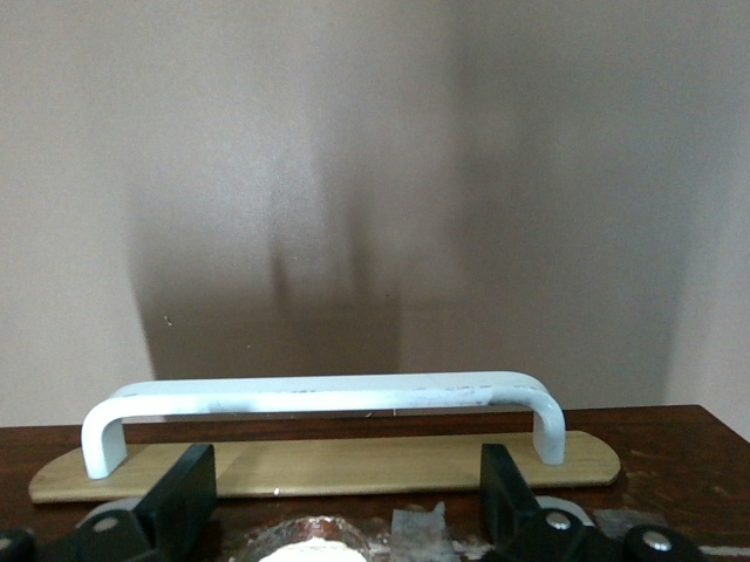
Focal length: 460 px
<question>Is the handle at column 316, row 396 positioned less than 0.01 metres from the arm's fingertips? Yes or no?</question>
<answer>no</answer>
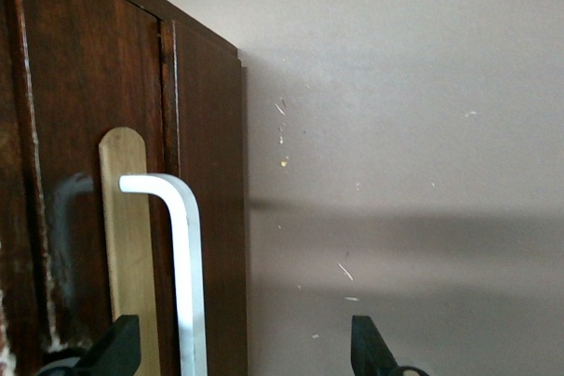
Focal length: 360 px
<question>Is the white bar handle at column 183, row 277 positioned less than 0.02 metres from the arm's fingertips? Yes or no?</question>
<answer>no</answer>
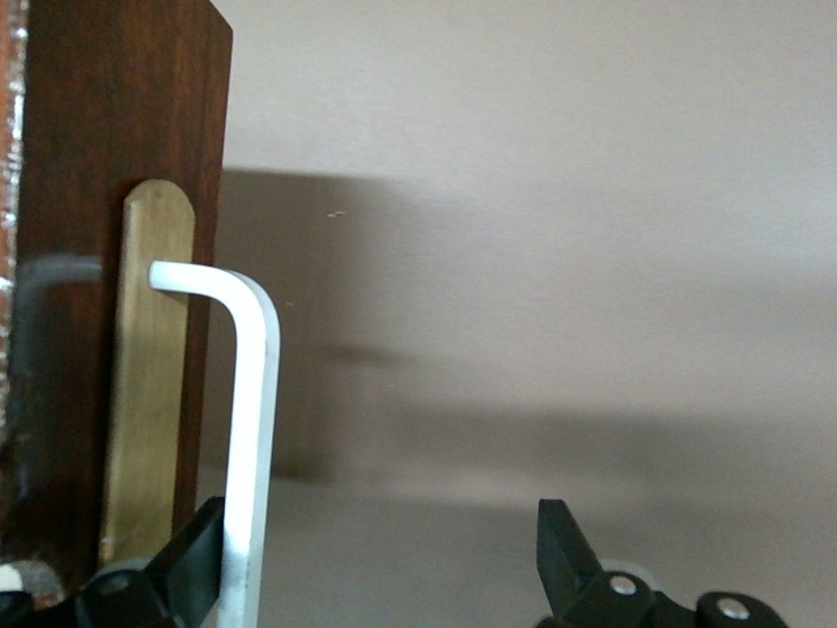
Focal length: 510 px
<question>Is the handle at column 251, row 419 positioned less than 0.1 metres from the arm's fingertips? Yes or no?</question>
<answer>yes</answer>
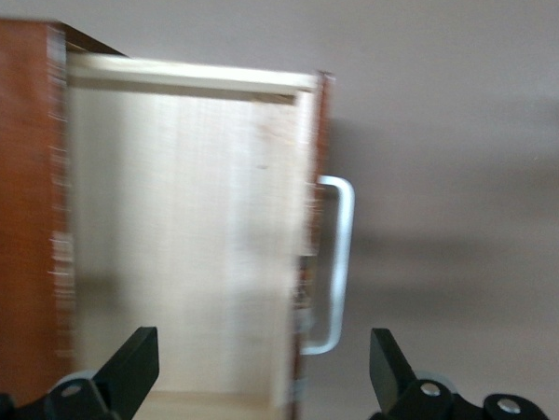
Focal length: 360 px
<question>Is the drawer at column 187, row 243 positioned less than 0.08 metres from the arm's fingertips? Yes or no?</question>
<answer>no</answer>
